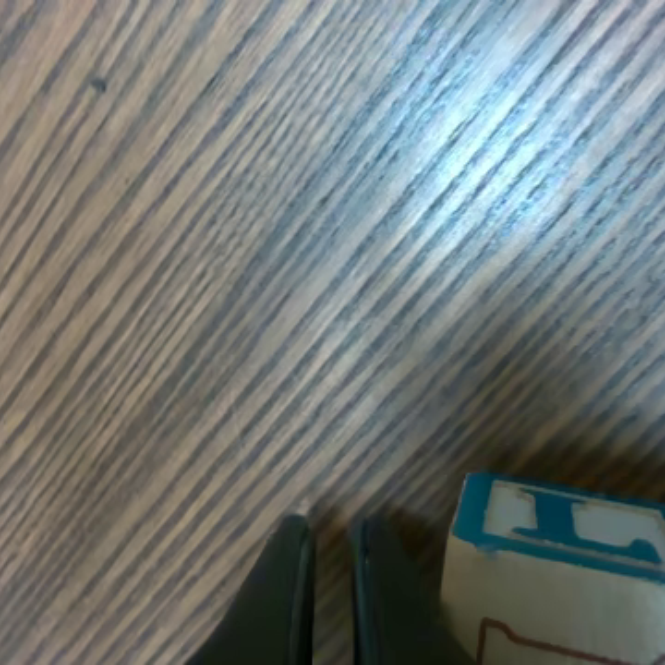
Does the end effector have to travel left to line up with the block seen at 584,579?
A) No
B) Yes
A
